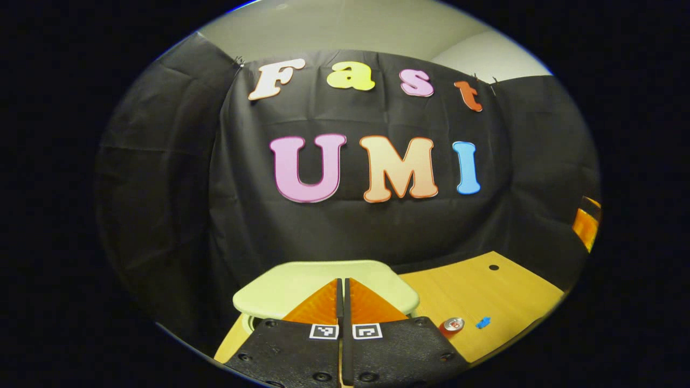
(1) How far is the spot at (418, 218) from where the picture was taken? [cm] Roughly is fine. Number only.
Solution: 68
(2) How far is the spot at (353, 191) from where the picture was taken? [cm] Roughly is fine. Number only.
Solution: 66
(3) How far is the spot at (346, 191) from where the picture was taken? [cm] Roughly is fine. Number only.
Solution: 66
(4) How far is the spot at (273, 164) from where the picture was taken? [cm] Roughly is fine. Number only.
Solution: 64
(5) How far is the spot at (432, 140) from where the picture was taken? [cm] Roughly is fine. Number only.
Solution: 65
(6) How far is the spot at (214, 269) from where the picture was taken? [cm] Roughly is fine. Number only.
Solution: 57
